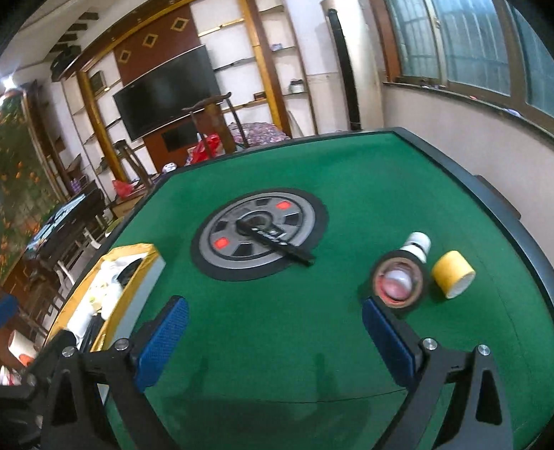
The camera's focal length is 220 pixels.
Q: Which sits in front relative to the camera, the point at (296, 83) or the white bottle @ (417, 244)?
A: The white bottle @ (417, 244)
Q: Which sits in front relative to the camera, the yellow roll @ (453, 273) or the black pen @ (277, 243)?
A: The yellow roll
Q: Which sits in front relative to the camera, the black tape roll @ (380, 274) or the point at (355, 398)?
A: The point at (355, 398)
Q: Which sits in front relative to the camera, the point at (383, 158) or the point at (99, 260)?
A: The point at (99, 260)
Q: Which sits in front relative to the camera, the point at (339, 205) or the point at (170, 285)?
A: The point at (170, 285)
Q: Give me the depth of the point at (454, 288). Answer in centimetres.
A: ~15.9 cm
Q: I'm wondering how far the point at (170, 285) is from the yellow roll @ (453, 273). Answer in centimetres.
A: ~36.0 cm
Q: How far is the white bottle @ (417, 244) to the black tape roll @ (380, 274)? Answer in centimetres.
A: ~6.1 cm
